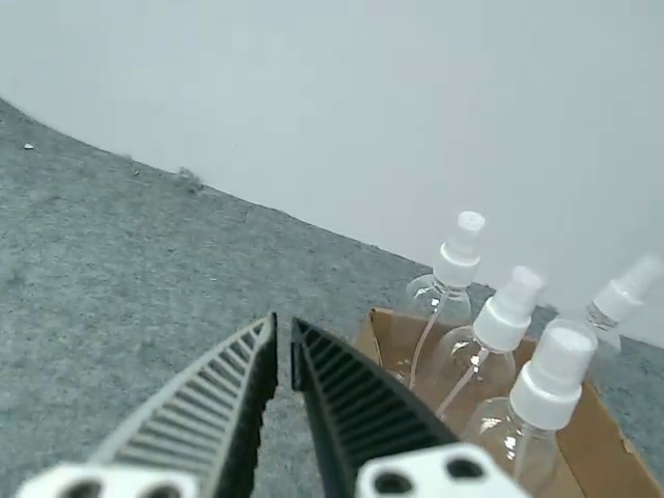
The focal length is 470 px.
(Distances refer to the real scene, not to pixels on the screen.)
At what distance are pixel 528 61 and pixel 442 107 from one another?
0.09 m

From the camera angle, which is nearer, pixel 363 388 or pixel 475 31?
pixel 363 388

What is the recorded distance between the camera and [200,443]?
85 millimetres

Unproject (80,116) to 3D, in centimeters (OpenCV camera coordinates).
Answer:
(-29.3, -15.9, 55.0)

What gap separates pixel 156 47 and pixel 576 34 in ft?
1.34

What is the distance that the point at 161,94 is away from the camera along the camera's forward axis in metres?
0.52

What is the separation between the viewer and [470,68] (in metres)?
0.45

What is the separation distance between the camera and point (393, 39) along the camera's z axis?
0.45m

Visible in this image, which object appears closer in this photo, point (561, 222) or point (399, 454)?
point (399, 454)

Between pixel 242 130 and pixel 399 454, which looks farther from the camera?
pixel 242 130

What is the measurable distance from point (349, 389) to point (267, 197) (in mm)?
475

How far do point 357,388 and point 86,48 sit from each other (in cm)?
54.6

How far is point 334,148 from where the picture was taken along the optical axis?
516 mm

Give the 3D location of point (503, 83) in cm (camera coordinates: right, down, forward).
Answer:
(16.5, -16.2, 44.9)

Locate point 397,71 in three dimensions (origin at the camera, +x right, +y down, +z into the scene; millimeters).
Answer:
(66, -179, 462)

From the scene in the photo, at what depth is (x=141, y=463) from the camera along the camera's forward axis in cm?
7.9

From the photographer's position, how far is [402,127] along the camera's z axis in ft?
1.61

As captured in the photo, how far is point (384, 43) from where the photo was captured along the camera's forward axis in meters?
0.45

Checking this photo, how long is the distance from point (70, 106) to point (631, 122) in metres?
0.60

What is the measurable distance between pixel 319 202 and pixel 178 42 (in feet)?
0.73

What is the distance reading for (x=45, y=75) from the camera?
531mm
